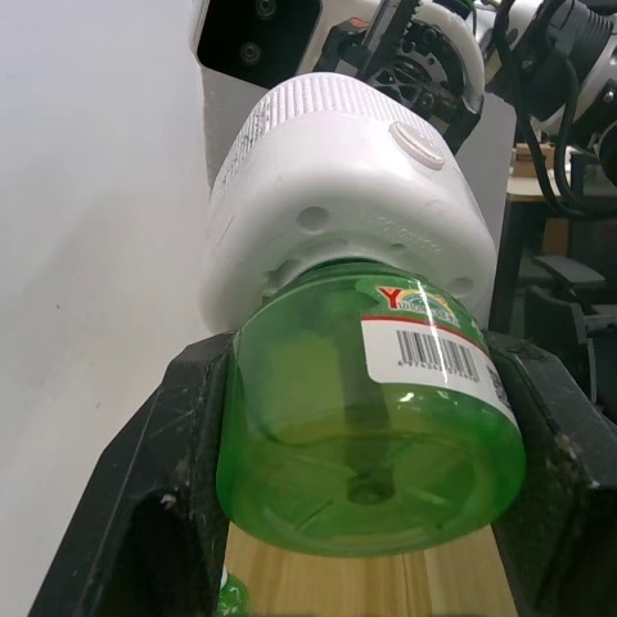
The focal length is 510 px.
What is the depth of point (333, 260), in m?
0.09
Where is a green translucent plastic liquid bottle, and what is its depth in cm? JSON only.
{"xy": [373, 442], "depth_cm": 6.1}
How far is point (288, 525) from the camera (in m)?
0.07
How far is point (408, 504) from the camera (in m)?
0.07
